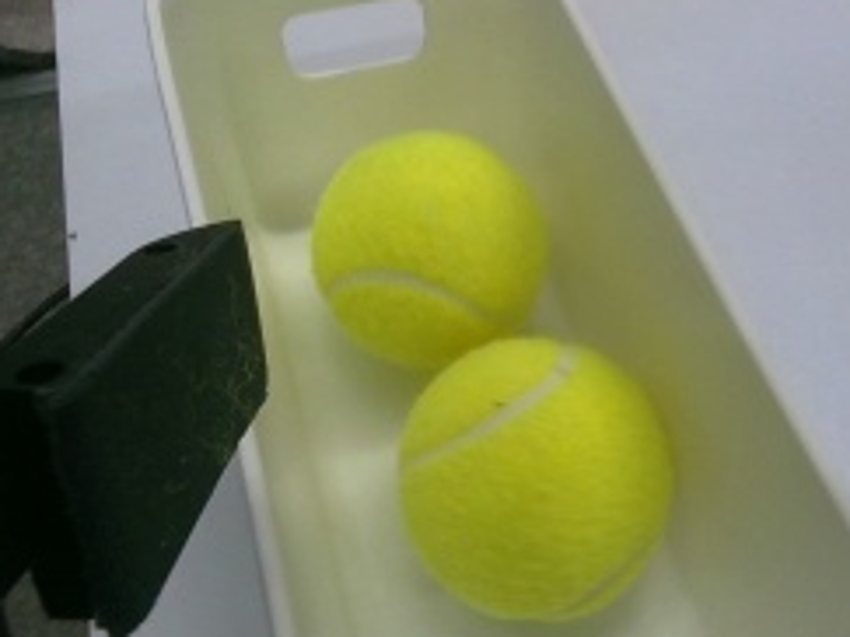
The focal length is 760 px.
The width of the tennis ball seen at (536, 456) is 0.063 m.
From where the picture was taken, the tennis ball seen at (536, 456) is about 0.162 m away.
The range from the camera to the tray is 0.301 m.
